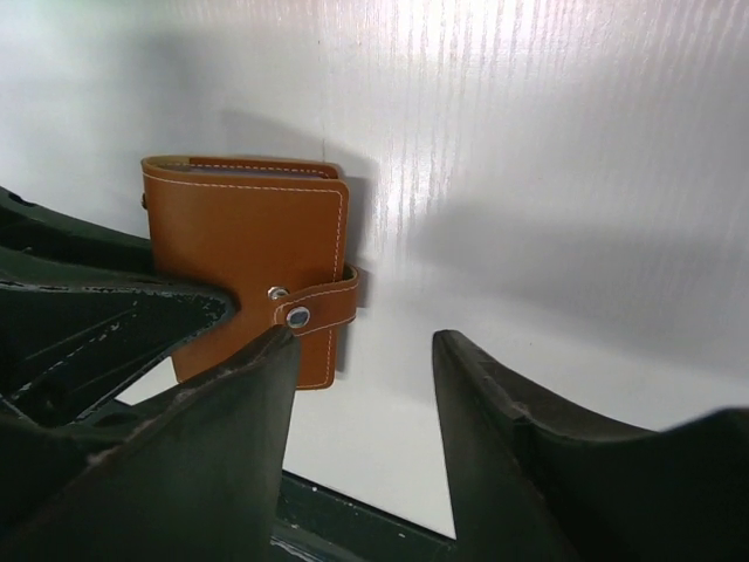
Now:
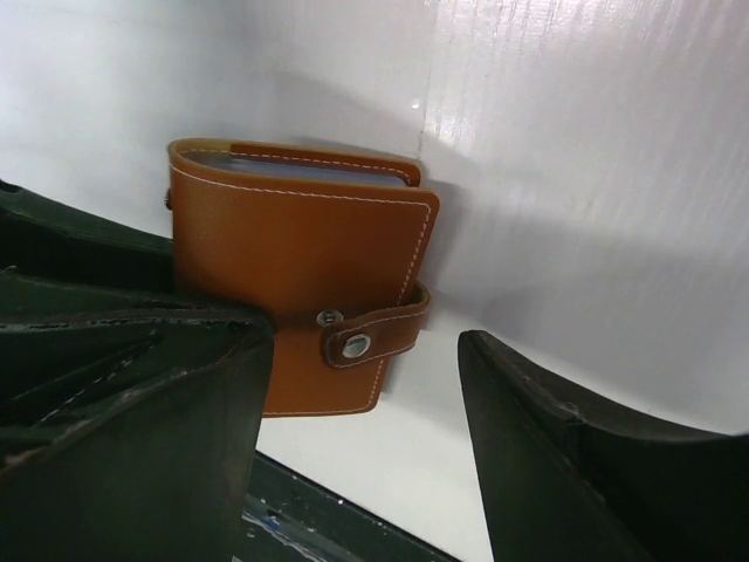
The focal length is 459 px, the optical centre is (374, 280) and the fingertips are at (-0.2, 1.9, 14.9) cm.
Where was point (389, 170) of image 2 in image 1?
[312, 172]
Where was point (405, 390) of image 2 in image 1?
[357, 365]
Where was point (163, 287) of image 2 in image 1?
[145, 271]
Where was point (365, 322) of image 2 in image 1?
[303, 296]
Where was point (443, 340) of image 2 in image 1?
[377, 314]
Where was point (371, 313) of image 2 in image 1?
[308, 288]
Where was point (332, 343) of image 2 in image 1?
[278, 315]
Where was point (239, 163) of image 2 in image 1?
[197, 170]
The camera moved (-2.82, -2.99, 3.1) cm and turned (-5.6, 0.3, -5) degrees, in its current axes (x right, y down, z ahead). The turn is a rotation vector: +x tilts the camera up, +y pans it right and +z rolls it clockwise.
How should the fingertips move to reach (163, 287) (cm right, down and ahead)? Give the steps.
Match in image 1: (145, 271)
Lens distortion: small
Corrected for the turn = (145, 271) rotated by (5.6, -0.3, 5) degrees = (144, 206)
Parallax in y = 206 - 287 = -81 px
Pixels from centre = 206 - 280 = -74 px
Depth = (focal length * move down - pixels from centre * move ahead) / parallax = (459 * (-2.99) - (-74) * 3.1) / (-81) = (-1372.41 - (-229.4)) / (-81) = -1143.01 / (-81) = 14.1 cm
Right of the camera = (x - centre x) * depth / focal length = (163 - 374) * 14.1 / 459 = -6.5 cm
Down from the camera = (y - centre y) * depth / focal length = (287 - 280) * 14.1 / 459 = 0.2 cm
From the fingertips = (right, down, depth) - fingertips = (-6.5, 0.2, 14.1) - (-0.2, 1.9, 14.9) = (-6.3, -1.7, -0.8) cm
Between the fingers? no
